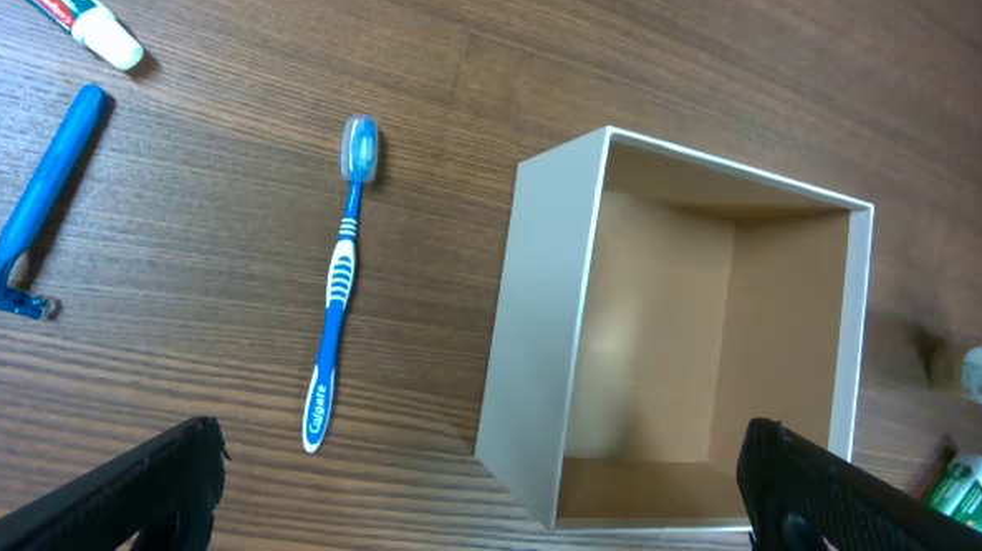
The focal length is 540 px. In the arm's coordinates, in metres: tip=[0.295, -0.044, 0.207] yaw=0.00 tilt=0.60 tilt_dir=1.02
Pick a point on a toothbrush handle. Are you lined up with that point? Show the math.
Toothbrush handle: pixel (341, 263)
Spot straight below the gripper: (348, 329)
Offset right in the picture ≈ -0.006 m
Offset up in the picture ≈ 0.036 m
Picture right, in the arm's axes = (cos(yaw), sin(yaw)) = (cos(0.00), sin(0.00)) = (1.000, 0.000)
Picture up, in the arm's axes = (-sin(yaw), cos(yaw)) = (0.000, 1.000)
Move = offset right × picture right + offset up × picture up = -0.006 × (1.000, 0.000) + 0.036 × (0.000, 1.000) = (-0.006, 0.036) m
Goal = tip + move = (0.295, -0.044) + (-0.006, 0.036) = (0.289, -0.008) m
Length of the move = √((-0.006)² + 0.036²) = 0.036 m
Lined up (within 0.02 m)? 0.036 ≥ 0.02, so no
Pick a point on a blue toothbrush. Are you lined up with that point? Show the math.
Blue toothbrush: pixel (360, 151)
Spot straight below the gripper: (348, 329)
Offset right in the picture ≈ 0.001 m
Offset up in the picture ≈ 0.096 m
Picture right, in the arm's axes = (cos(yaw), sin(yaw)) = (cos(0.00), sin(0.00)) = (1.000, 0.000)
Picture up, in the arm's axes = (-sin(yaw), cos(yaw)) = (0.000, 1.000)
Move = offset right × picture right + offset up × picture up = 0.001 × (1.000, 0.000) + 0.096 × (0.000, 1.000) = (0.001, 0.096) m
Goal = tip + move = (0.295, -0.044) + (0.001, 0.096) = (0.296, 0.052) m
Length of the move = √(0.001² + 0.096²) = 0.096 m
Lined up (within 0.02 m)? 0.096 ≥ 0.02, so no
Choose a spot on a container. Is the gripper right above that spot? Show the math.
Container: pixel (688, 267)
Spot straight below the gripper: (348, 329)
Offset right in the picture ≈ 0.237 m
Offset up in the picture ≈ 0.039 m
Picture right, in the arm's axes = (cos(yaw), sin(yaw)) = (cos(0.00), sin(0.00)) = (1.000, 0.000)
Picture up, in the arm's axes = (-sin(yaw), cos(yaw)) = (0.000, 1.000)
Move = offset right × picture right + offset up × picture up = 0.237 × (1.000, 0.000) + 0.039 × (0.000, 1.000) = (0.237, 0.039) m
Goal = tip + move = (0.295, -0.044) + (0.237, 0.039) = (0.532, -0.005) m
Length of the move = √(0.237² + 0.039²) = 0.240 m
Lined up (within 0.02 m)? 0.240 ≥ 0.02, so no
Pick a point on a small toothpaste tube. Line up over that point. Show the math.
Small toothpaste tube: pixel (80, 19)
Spot straight below the gripper: (348, 329)
Offset right in the picture ≈ -0.127 m
Offset up in the picture ≈ 0.147 m
Picture right, in the arm's axes = (cos(yaw), sin(yaw)) = (cos(0.00), sin(0.00)) = (1.000, 0.000)
Picture up, in the arm's axes = (-sin(yaw), cos(yaw)) = (0.000, 1.000)
Move = offset right × picture right + offset up × picture up = -0.127 × (1.000, 0.000) + 0.147 × (0.000, 1.000) = (-0.127, 0.147) m
Goal = tip + move = (0.295, -0.044) + (-0.127, 0.147) = (0.168, 0.103) m
Length of the move = √((-0.127)² + 0.147²) = 0.194 m
Already lined up (within 0.02 m)? 0.194 ≥ 0.02, so no
